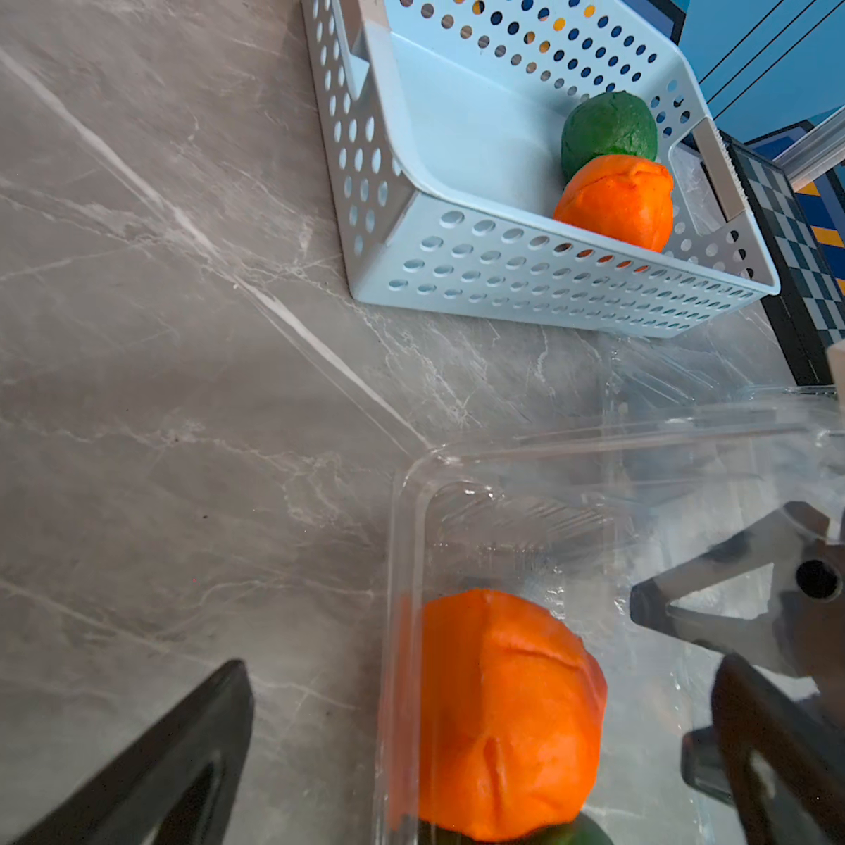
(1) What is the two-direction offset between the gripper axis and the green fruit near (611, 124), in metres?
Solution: Right by 0.08 m, then up by 0.11 m.
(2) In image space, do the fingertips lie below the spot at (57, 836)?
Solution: No.
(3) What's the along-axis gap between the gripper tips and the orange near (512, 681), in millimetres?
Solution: 31 mm.
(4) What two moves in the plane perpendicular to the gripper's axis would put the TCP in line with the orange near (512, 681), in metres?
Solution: Right by 0.01 m, then down by 0.04 m.
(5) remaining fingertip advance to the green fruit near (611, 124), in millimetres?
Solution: 312 mm.
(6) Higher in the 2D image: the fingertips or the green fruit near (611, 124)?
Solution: The green fruit near (611, 124).
